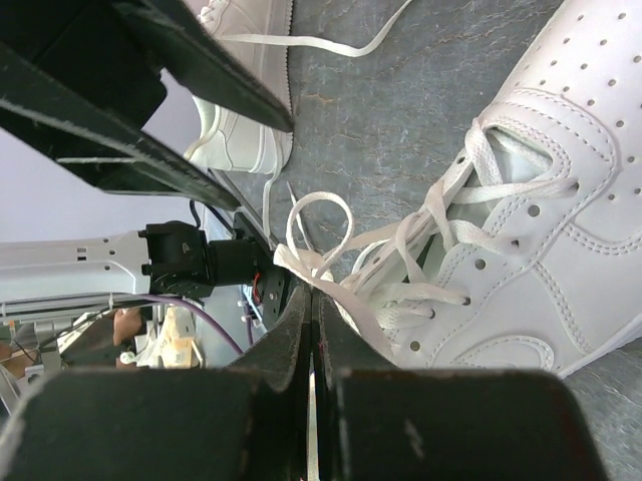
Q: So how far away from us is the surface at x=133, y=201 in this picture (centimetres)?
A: 73.3
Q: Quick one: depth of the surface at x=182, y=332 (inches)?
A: 36.9
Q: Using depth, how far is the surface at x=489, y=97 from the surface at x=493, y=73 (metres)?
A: 0.013
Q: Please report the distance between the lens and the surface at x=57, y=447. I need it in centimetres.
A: 3.0
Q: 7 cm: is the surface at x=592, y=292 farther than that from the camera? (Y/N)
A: Y
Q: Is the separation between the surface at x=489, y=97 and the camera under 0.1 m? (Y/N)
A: N
